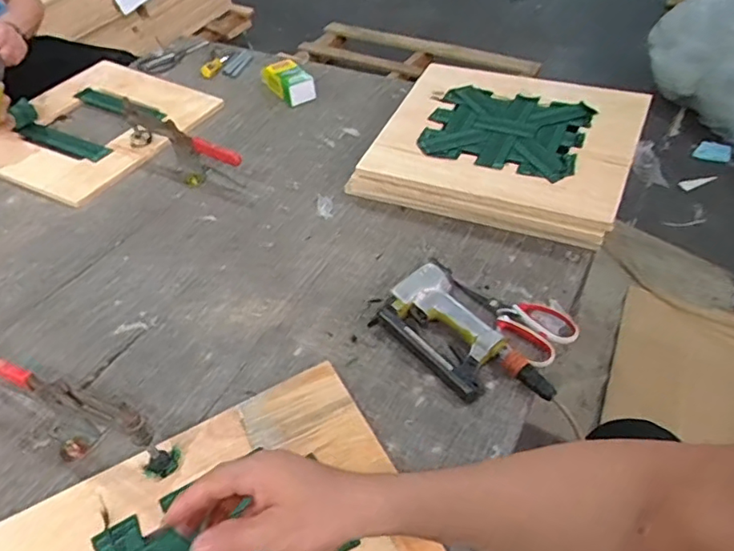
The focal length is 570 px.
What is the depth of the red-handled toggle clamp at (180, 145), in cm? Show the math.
Edges: (122, 103), (241, 163)
Physical size ≈ 25.4 cm
Size in pixels = √((241 - 122)² + (163 - 103)²) = 133 px
Depth = focal length × physical size / size in pixels = 570 × 25.4 / 133 = 108.9 cm
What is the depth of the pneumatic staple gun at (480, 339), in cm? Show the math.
Edges: (399, 282), (551, 400)
Physical size ≈ 25.5 cm
Size in pixels = √((551 - 399)² + (400 - 282)²) = 192 px
Depth = focal length × physical size / size in pixels = 570 × 25.5 / 192 = 75.7 cm
